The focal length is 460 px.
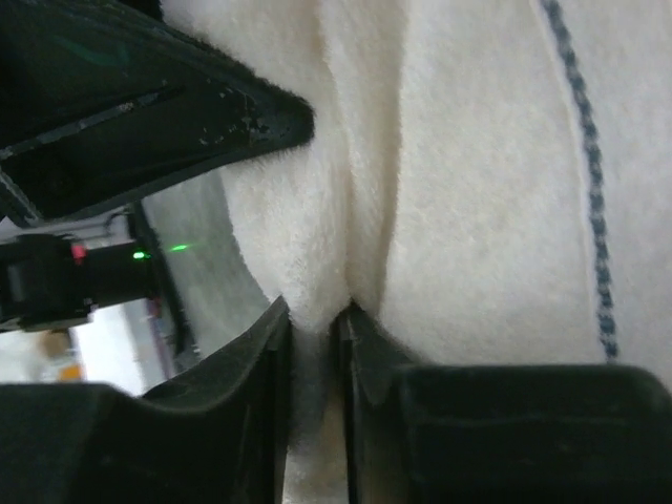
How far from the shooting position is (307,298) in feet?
0.399

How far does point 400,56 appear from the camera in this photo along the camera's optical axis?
0.324ft

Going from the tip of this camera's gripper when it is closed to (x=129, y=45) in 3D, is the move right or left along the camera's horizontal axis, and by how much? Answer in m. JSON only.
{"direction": "left", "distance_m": 0.046}

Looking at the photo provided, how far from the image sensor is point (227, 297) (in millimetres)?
303

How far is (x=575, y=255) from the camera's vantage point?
0.077m

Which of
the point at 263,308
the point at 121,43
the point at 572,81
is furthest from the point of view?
the point at 263,308

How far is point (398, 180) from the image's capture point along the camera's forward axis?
0.359 feet

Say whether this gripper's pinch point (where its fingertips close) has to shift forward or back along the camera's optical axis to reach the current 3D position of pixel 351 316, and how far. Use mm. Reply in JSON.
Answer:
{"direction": "back", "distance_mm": 31}

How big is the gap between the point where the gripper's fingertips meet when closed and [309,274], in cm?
3.1

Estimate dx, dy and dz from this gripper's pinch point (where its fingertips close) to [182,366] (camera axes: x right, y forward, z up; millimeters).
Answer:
(-150, 309, -98)

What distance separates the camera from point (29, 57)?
0.369 feet

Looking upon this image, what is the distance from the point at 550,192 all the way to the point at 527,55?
0.023m

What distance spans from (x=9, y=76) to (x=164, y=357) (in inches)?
18.66

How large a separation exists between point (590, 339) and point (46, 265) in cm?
45.6

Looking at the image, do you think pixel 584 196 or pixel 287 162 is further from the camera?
pixel 287 162

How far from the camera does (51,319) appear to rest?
416mm

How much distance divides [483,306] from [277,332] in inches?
1.82

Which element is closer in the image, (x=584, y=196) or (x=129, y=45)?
(x=584, y=196)

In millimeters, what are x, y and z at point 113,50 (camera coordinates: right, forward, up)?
(-55, 112, 50)

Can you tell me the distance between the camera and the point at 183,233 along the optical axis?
1.228ft

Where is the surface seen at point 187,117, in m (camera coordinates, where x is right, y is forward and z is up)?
(-0.040, 0.123, 0.037)

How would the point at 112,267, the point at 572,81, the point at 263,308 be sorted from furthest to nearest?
the point at 112,267, the point at 263,308, the point at 572,81

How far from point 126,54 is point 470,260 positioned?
0.097 metres

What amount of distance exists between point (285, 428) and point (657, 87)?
0.096m

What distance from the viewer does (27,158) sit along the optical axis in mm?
123

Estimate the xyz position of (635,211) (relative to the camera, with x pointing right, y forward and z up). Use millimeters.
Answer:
(45, 68, 6)
